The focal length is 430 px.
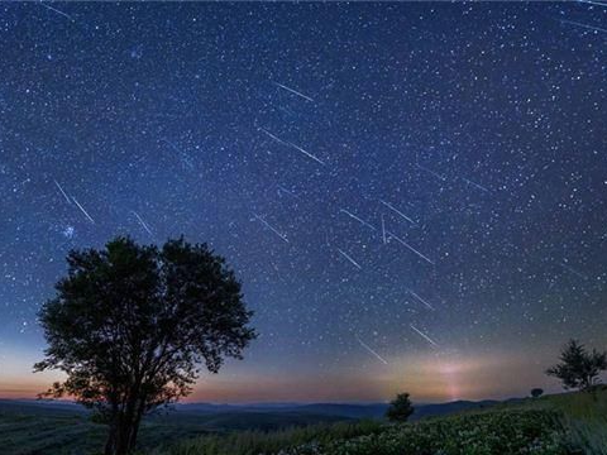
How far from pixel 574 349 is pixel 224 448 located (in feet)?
232

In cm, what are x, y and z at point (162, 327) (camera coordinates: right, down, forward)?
(-762, 546, 2347)

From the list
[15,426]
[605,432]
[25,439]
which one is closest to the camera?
[605,432]

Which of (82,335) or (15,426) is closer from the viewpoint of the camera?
(82,335)

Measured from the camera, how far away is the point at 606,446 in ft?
19.5

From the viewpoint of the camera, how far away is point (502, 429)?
1437 cm

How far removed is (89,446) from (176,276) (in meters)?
32.3

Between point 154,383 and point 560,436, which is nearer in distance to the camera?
point 560,436

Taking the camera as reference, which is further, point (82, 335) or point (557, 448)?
point (82, 335)

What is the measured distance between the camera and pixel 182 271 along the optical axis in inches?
960

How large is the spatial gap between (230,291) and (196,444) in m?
11.9

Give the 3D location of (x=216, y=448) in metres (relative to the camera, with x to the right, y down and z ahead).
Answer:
(-2.60, 6.65, 13.02)

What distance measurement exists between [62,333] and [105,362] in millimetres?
2567

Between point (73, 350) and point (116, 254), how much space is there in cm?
516

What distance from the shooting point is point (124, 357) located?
22.9 meters

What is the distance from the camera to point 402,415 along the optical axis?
256 feet

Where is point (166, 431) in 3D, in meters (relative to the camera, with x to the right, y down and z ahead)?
(-19.56, 29.19, 61.90)

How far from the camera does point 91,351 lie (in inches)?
862

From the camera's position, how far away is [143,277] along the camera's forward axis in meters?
23.3

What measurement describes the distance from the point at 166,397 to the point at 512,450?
794 inches

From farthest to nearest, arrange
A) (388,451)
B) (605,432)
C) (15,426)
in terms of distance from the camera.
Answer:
1. (15,426)
2. (388,451)
3. (605,432)

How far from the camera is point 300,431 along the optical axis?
60.6ft

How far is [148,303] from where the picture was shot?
23.2 meters
